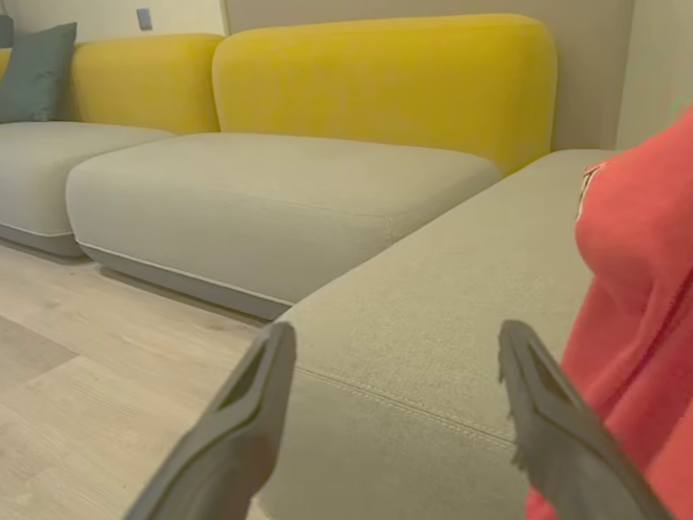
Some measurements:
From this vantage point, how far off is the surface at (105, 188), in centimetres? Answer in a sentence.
The surface at (105, 188) appears at a camera distance of 149.6 cm.
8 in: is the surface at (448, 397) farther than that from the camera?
yes
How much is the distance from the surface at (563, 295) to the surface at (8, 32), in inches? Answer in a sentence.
Between the surface at (563, 295) and the surface at (8, 32), the distance is 142.2 in.
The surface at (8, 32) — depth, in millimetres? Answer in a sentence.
From the viewpoint of this photo, the surface at (8, 32) is 3123 mm away.
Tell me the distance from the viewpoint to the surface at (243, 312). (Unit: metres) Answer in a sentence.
From the lens, the surface at (243, 312) is about 1.370 m away.
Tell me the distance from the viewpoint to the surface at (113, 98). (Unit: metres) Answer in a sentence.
Measured from the camera, the surface at (113, 98) is 2.356 m away.
